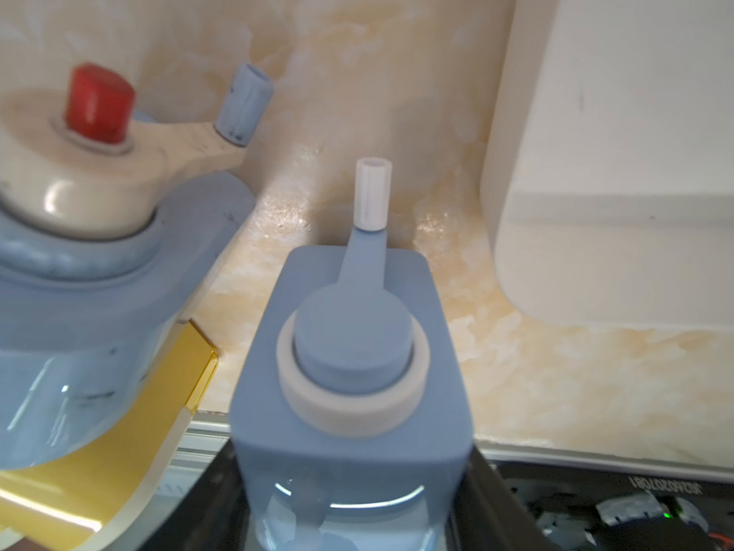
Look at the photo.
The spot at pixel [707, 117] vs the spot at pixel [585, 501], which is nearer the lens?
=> The spot at pixel [707, 117]
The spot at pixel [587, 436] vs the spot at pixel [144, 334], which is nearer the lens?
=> The spot at pixel [144, 334]
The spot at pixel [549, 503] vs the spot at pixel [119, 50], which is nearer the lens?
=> The spot at pixel [119, 50]
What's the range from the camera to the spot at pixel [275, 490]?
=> 0.067 m
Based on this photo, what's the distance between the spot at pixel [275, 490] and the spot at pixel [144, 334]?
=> 0.042 m
